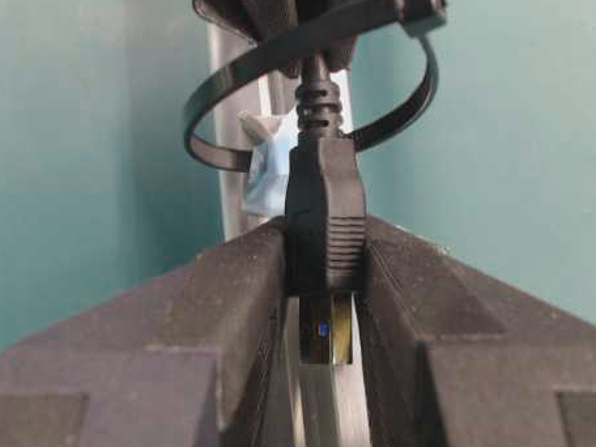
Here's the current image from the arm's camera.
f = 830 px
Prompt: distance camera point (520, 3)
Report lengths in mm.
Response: 213 millimetres

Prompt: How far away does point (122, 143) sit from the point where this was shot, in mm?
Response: 201 millimetres

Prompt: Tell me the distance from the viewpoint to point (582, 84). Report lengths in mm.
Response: 209 millimetres

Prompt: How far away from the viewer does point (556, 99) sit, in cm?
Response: 20.8 centimetres

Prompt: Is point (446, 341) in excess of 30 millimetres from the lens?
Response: yes

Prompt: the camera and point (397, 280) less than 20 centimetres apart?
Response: yes

